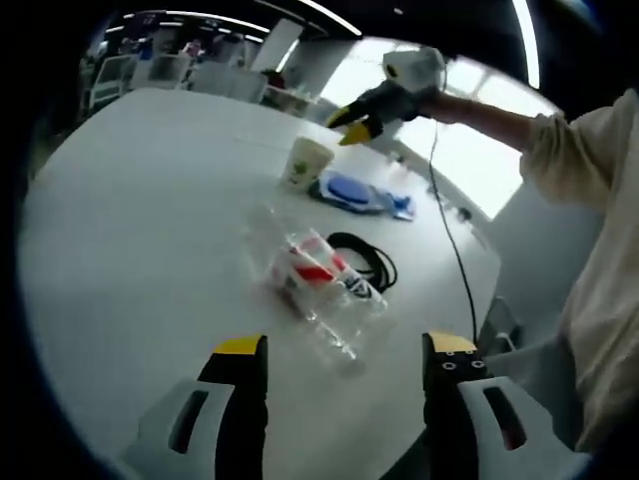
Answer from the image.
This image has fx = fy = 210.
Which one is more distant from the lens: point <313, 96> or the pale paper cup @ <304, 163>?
point <313, 96>
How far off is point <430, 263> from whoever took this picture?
17.4in
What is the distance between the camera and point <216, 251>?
7.2in
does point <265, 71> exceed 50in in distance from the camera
yes
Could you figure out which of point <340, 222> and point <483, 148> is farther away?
point <483, 148>
